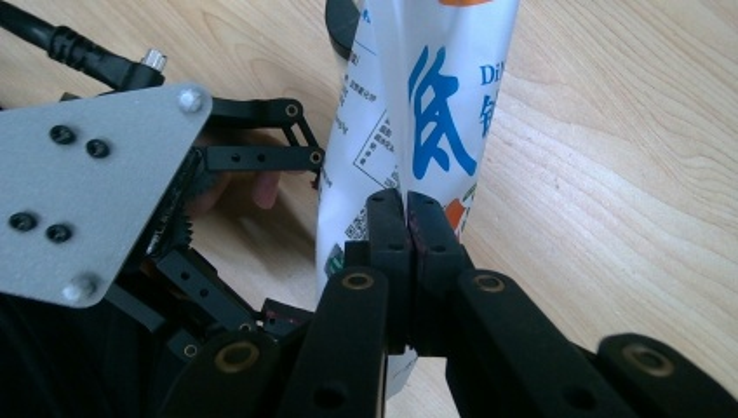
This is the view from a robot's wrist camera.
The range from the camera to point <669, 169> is 9.6 in.
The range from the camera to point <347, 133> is 5.1 in.
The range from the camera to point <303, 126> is 6.8 in.
